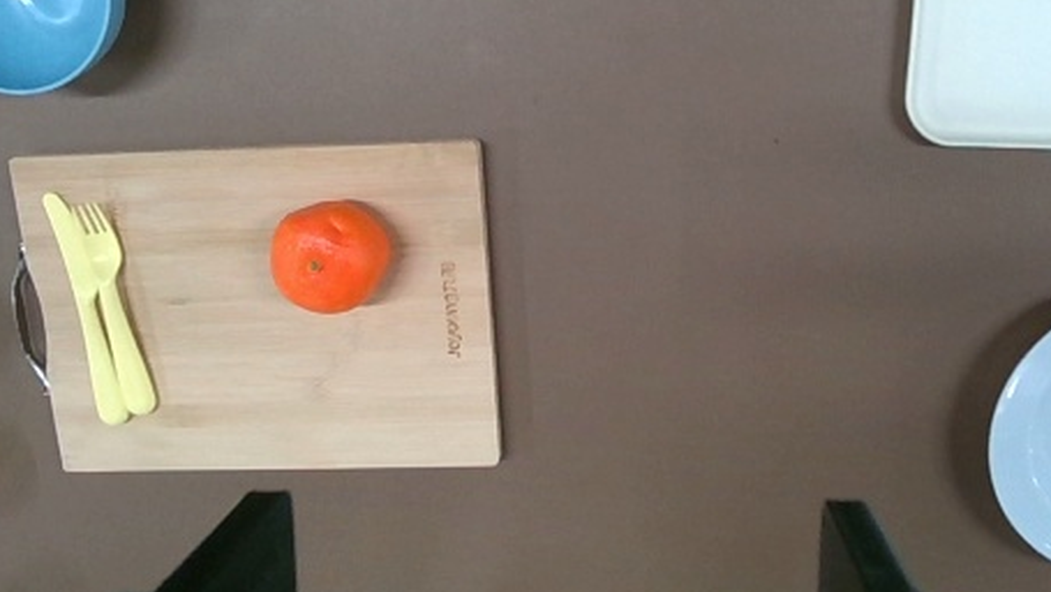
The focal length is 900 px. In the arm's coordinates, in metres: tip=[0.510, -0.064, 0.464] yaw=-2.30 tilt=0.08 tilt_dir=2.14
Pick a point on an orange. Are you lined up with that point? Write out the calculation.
Orange: at (333, 246)
Where the gripper would land: (614, 190)
Gap right in the picture ≈ -0.178 m
Gap up in the picture ≈ -0.023 m
Picture right, in the arm's axes = (cos(yaw), sin(yaw)) = (cos(-2.30), sin(-2.30)) = (-0.666, -0.746)
Picture up, in the arm's axes = (-sin(yaw), cos(yaw)) = (0.746, -0.666)
Move = gap right × picture right + gap up × picture up = -0.178 × (-0.666, -0.746) + (-0.023) × (0.746, -0.666) = (0.101, 0.148) m
Goal = tip + move = (0.510, -0.064) + (0.101, 0.148) = (0.611, 0.084) m
Length of the move = √(0.101² + 0.148²) = 0.179 m
Lined up (within 0.02 m)? 0.179 ≥ 0.02, so no
